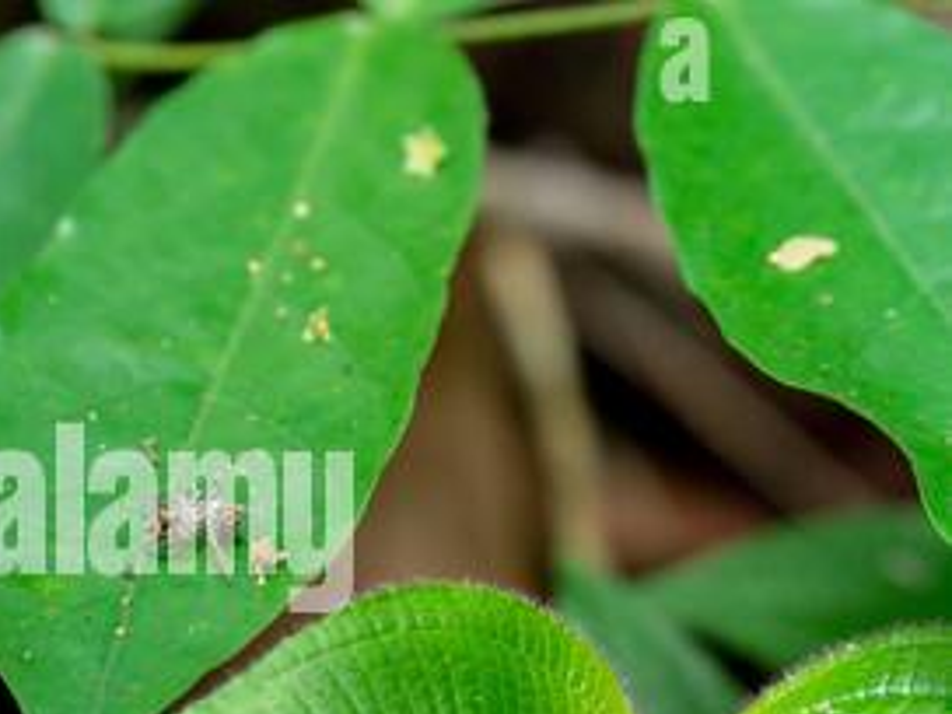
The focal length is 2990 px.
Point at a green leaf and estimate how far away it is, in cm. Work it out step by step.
Pixel: (211, 348)
Opposite edges: (22, 705), (393, 26)
Span in pixels = sqrt((393 - 22)^2 + (705 - 26)^2) = 774 px
Actual span: about 8.4 cm
Depth = focal length * actual span / span in pixels = 2990 * 8.4 / 774 = 32.4 cm
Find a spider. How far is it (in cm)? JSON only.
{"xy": [197, 526], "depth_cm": 29.7}
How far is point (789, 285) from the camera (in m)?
0.320
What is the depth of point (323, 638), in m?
0.291
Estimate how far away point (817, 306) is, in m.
0.317
